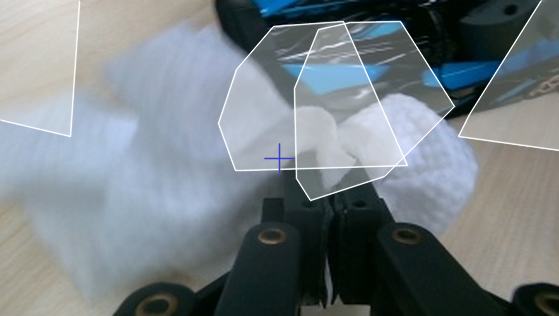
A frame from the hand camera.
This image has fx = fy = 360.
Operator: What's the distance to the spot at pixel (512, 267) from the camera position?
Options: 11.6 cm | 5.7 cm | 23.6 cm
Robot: 11.6 cm
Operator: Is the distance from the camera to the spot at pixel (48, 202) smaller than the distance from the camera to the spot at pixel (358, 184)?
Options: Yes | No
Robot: No
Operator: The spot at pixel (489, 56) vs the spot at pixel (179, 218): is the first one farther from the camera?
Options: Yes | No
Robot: Yes
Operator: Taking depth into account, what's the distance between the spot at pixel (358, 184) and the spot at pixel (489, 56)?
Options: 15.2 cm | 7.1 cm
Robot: 7.1 cm
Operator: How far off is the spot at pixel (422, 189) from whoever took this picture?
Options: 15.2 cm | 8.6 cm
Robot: 8.6 cm
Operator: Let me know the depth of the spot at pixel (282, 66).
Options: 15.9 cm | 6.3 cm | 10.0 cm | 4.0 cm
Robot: 10.0 cm
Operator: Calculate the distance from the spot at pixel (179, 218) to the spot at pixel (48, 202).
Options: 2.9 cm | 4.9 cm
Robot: 4.9 cm
